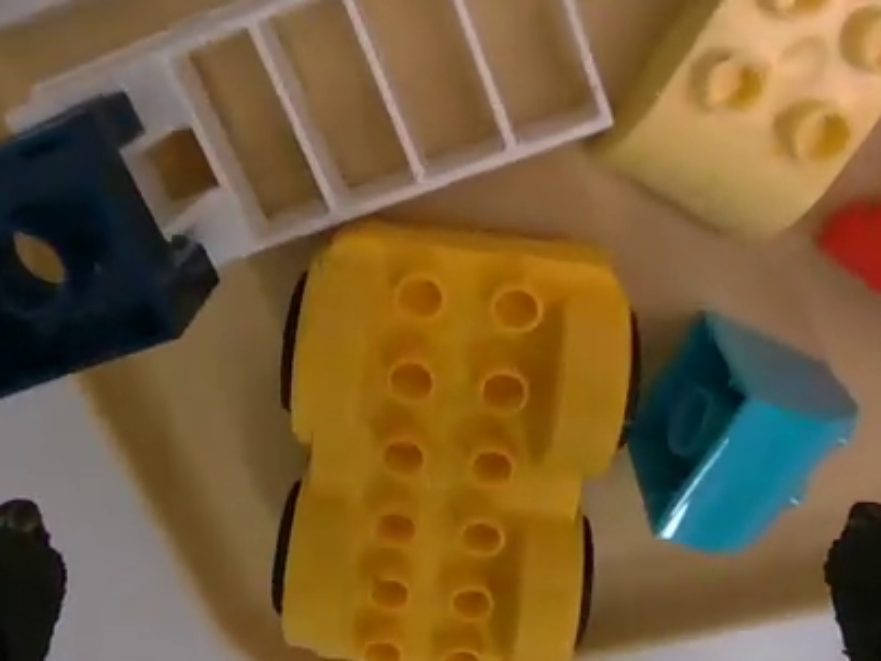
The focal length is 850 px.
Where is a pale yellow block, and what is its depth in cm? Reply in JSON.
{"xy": [775, 72], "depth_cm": 13.0}
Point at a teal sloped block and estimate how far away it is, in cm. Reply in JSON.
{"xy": [736, 431], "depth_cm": 14.7}
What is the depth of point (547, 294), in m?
0.143
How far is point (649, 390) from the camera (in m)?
0.172
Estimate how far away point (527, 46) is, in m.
0.149
